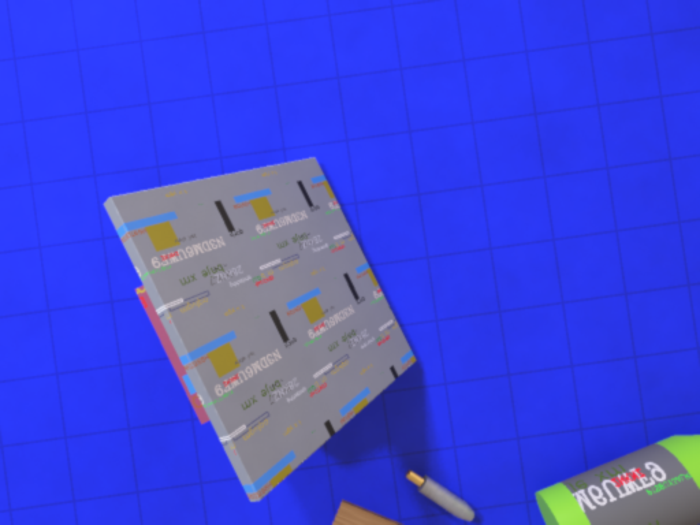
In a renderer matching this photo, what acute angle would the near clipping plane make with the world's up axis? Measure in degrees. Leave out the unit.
89

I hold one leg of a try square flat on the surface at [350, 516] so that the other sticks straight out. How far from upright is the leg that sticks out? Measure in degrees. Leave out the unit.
0

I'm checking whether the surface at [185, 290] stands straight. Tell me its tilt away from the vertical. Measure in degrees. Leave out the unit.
41

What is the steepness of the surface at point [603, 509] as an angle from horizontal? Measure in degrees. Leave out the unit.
36

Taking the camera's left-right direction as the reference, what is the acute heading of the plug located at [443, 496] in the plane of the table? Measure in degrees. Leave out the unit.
34

